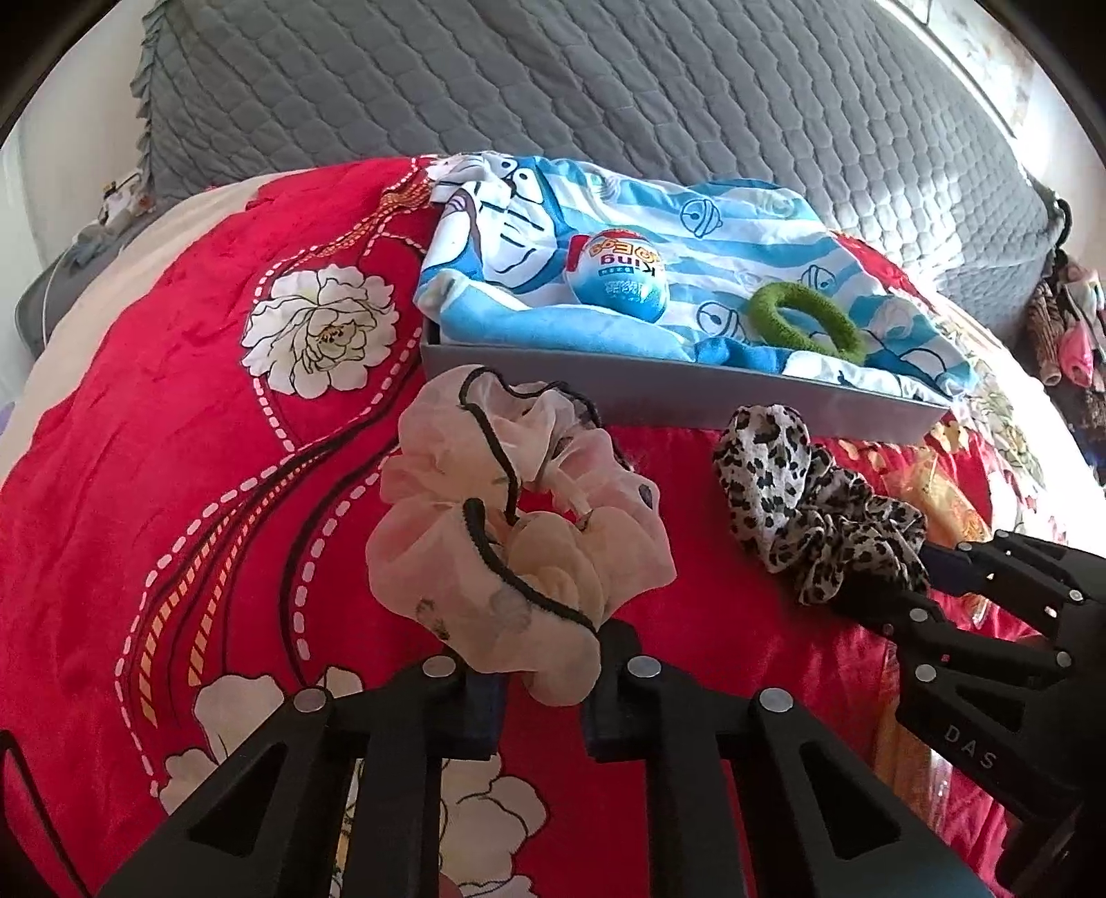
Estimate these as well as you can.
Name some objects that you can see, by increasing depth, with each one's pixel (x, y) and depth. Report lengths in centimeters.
- gray shallow box: [624, 390]; 16.0 cm
- blue chocolate egg: [621, 272]; 17.3 cm
- green fuzzy hair tie: [762, 311]; 21.5 cm
- blue striped cloth: [492, 272]; 21.9 cm

